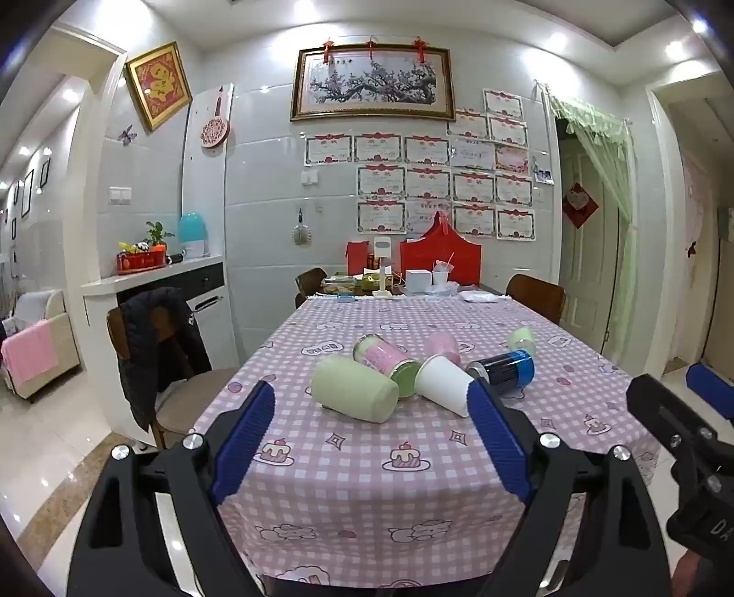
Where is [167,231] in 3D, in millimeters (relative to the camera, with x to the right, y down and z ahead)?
(-1236, -466, 1362)

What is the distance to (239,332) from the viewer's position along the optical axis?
171.9 cm

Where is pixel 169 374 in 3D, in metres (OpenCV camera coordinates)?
(-0.882, 0.294, 0.997)

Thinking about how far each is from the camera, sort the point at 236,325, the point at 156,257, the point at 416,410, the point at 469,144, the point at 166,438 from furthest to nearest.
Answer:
the point at 236,325
the point at 469,144
the point at 156,257
the point at 166,438
the point at 416,410

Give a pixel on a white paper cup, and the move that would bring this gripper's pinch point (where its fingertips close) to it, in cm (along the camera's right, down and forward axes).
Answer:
(442,383), offset (10.5, 7.4, 25.4)

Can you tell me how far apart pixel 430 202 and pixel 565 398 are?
134.9cm

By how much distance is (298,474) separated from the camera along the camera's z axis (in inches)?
10.63

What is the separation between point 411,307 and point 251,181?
1264 mm

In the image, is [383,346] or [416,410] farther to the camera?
[383,346]

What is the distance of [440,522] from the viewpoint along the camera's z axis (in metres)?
0.267

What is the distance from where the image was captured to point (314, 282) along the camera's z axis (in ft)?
3.969

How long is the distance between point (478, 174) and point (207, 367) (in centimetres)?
176.1

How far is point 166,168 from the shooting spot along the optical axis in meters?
1.259

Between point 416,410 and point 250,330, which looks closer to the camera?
point 416,410

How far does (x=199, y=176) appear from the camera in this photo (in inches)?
56.63

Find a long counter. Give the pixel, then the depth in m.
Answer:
(413, 481), 0.262 m

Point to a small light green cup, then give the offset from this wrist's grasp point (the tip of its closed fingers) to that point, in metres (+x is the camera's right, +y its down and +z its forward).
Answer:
(522, 340), offset (0.321, 0.035, 0.400)

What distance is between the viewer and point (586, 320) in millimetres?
2001

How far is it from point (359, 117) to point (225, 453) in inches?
68.60

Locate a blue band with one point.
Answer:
[524, 368]

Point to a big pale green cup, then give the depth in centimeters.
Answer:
(354,388), 35.4 centimeters

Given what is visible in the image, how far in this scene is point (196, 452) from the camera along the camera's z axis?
6.5 cm

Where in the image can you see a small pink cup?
(442, 347)
